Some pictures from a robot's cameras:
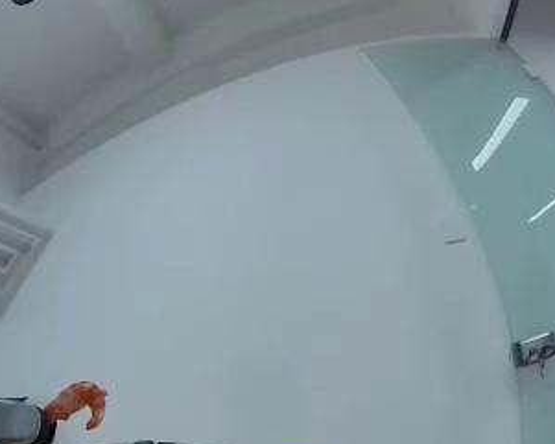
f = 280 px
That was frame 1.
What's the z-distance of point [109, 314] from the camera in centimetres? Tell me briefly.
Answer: 102 cm, roughly.
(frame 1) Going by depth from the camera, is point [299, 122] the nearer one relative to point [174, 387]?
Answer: No
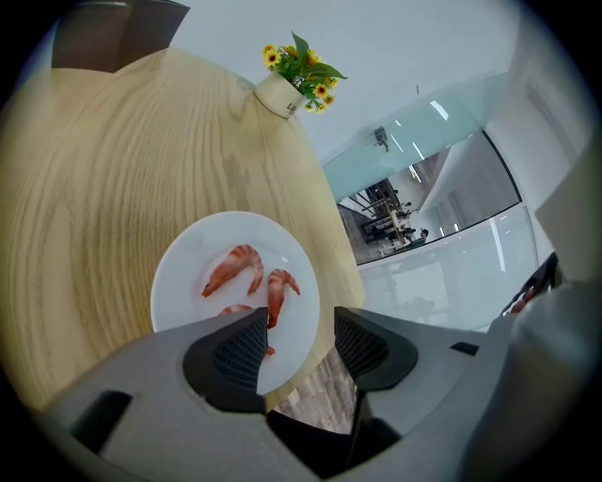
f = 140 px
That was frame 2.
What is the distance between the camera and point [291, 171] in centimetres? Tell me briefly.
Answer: Depth: 23 cm.
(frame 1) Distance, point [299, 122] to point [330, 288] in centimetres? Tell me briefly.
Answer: Straight line: 75 cm.
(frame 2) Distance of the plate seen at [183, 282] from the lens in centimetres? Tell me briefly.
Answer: It's about 7 cm away.
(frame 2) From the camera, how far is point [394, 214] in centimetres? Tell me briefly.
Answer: Point [394, 214] sits about 250 cm away.
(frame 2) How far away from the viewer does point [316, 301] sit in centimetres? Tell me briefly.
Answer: Roughly 16 cm.
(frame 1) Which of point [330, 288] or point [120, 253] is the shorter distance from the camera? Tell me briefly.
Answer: That's point [330, 288].
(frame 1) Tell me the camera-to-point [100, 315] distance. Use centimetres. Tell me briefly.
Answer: I'd say 103 cm.
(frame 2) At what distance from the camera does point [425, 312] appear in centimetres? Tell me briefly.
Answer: The camera is 112 cm from point [425, 312].
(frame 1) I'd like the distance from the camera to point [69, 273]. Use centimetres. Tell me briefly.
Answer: I'd say 115 cm.
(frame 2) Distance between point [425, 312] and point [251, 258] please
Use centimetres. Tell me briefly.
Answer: It's about 187 cm.
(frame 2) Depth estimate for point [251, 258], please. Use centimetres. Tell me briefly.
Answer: Approximately 12 cm.
